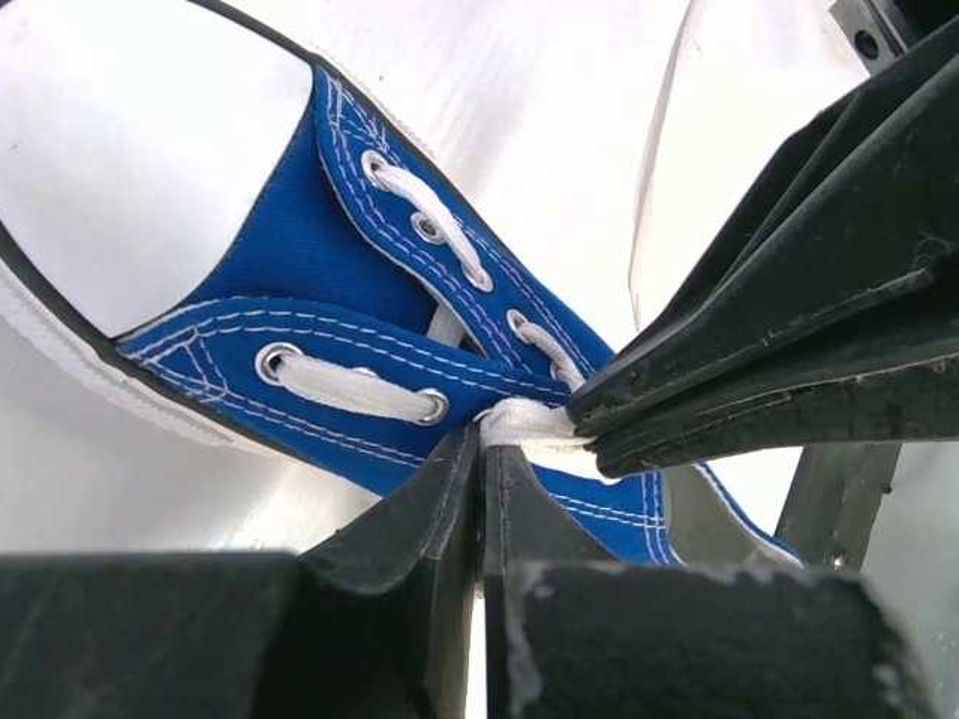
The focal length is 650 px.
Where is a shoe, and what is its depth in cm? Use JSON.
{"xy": [179, 198], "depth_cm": 11.7}
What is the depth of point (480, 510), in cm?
11.6
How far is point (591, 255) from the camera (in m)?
0.25
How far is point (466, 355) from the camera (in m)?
0.14
